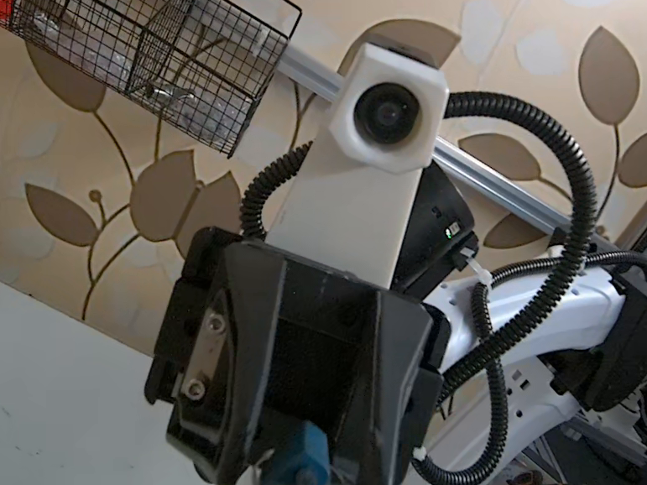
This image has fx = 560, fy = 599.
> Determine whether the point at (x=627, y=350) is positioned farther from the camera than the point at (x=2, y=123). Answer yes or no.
No.
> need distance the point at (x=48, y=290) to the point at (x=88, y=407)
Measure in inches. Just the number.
9.5
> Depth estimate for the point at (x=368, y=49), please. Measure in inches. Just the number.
6.9
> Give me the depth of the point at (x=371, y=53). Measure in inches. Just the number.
6.9
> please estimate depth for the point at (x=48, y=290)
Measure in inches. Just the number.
31.6
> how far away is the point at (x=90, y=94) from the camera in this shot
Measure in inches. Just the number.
27.7
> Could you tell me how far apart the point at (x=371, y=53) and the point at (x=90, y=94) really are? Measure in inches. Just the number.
24.7
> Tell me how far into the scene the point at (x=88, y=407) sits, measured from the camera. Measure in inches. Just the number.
24.9
